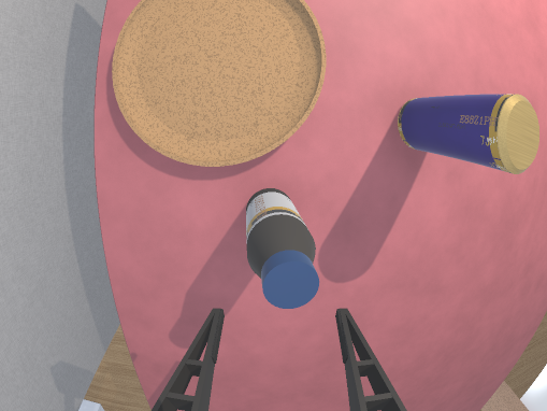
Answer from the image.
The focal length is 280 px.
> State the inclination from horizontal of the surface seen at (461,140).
90°.
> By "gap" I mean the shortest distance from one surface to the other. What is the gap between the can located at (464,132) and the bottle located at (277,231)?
126 mm.
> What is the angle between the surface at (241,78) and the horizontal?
0°.
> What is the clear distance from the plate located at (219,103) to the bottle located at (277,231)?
31 mm.
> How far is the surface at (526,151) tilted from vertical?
90°.
